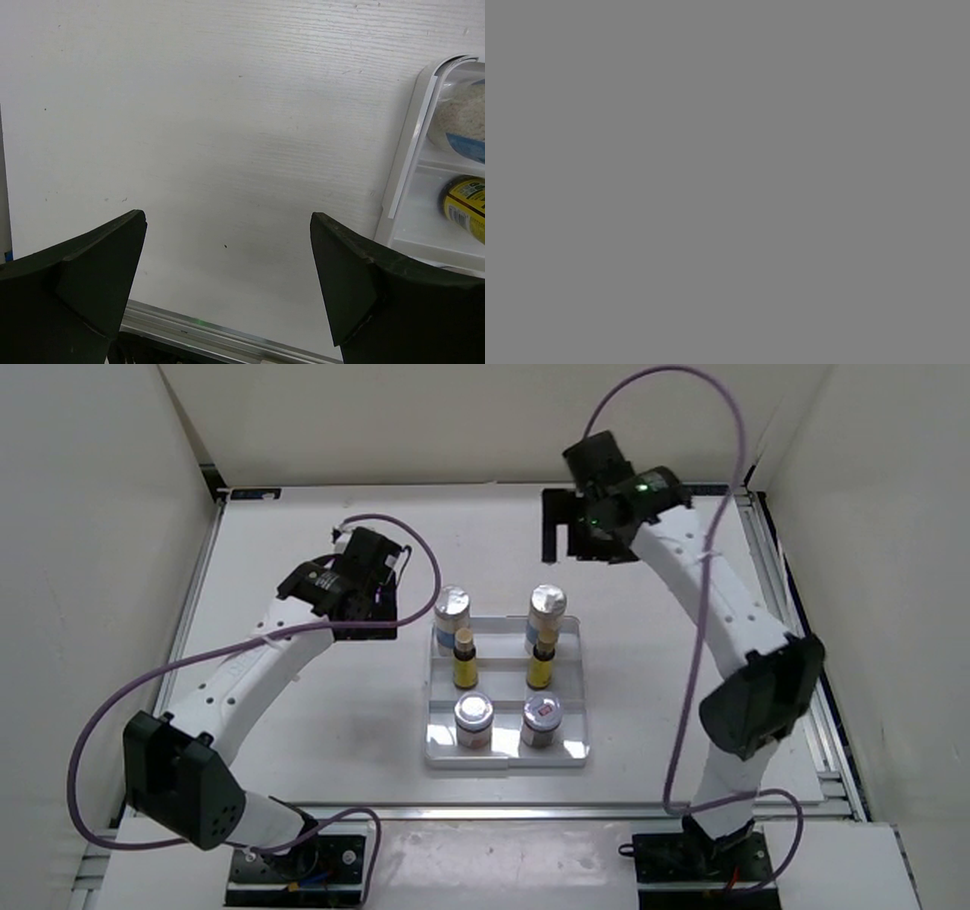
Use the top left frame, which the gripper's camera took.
Query: What's the lateral misalignment of the yellow bottle at (466, 205) relative to the jaws? A rough figure will do. Reply in plain English.
Result: The left-right offset of the yellow bottle at (466, 205) with respect to the end effector is 181 mm right.
Query: Side offset from my fingertips to the tray at (409, 152)? A rough figure will do. Reply in plain English.
Result: Measured sideways from the fingers, the position of the tray at (409, 152) is 142 mm right.
Query: Depth of the yellow bottle at (466, 205) from the viewer? A rough figure will do. Reply in plain English.
Result: From the viewpoint of this photo, the yellow bottle at (466, 205) is 225 mm away.
Query: how far in front of the tool tip is the tray at (409, 152), along the approach
A rough figure will do. Reply in plain English.
Result: Only counting the approach direction, the tray at (409, 152) is forward of the fingertip plane by 89 mm.
